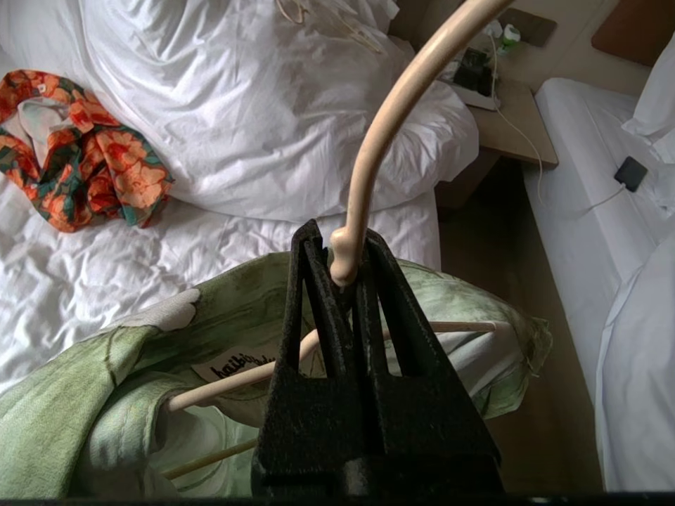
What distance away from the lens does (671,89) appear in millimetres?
1514

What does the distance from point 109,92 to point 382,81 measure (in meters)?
0.58

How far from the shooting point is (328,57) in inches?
35.83

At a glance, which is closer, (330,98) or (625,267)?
(330,98)

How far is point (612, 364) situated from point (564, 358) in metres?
0.38

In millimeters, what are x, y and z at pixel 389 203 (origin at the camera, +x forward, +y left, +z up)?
(1048, -116, 113)

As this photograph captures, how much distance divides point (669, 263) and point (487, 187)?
100.0cm

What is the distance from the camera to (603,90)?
1751 millimetres

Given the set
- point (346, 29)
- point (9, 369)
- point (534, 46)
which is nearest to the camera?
point (9, 369)

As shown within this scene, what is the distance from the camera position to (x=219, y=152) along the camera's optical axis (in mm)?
859

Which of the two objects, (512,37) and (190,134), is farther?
(512,37)

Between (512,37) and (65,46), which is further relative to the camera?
(512,37)

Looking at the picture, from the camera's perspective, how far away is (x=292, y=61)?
85.4 cm

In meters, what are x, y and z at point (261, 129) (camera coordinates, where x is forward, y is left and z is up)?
(0.851, 0.144, 0.233)

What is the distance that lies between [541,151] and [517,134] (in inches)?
3.83

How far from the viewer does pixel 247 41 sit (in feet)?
2.68

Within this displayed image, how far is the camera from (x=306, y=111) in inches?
34.51

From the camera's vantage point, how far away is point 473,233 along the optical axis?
1.99 meters

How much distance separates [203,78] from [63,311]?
0.48m

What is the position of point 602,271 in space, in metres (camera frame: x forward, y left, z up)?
(1.286, -0.719, -0.051)

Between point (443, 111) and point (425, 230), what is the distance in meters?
0.32

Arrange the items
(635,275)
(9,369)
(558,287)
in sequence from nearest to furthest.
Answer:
(9,369) → (635,275) → (558,287)

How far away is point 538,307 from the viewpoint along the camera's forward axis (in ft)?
5.45
